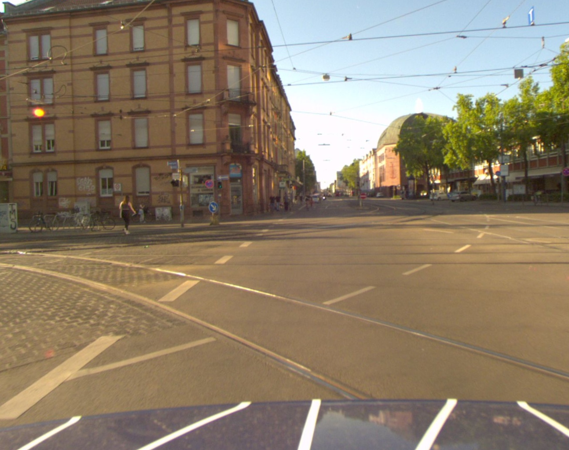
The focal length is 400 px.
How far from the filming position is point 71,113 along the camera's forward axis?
108 feet

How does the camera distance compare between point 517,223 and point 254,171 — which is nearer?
point 517,223

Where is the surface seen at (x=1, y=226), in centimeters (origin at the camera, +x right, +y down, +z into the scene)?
(-1496, 3, 2279)

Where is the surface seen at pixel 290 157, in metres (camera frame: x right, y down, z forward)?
(1.21, -10.68, 62.90)

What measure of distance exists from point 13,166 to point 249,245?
30.0 metres

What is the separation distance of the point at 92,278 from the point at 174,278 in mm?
1766

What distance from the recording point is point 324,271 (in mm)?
8640

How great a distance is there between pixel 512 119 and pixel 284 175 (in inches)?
1119

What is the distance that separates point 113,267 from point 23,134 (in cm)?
3047

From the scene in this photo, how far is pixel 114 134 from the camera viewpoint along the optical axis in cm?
3213

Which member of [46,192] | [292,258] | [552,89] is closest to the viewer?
[292,258]

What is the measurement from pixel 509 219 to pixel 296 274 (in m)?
5.87

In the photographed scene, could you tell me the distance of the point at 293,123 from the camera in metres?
71.0

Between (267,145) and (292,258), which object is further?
(267,145)

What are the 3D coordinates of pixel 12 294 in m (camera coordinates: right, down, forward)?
(-4.73, 1.19, 7.56)

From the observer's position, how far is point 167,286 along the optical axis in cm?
765

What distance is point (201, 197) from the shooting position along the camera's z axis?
31.0 m

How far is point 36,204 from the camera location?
34.4 meters

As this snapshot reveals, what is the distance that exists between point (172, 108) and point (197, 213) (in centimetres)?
812

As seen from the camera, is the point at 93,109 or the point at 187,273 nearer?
the point at 187,273

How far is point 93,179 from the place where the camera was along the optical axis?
32.9m

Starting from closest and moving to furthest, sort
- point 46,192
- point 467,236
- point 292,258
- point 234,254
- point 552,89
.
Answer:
point 467,236 < point 292,258 < point 234,254 < point 46,192 < point 552,89

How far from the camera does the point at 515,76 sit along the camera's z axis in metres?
43.7
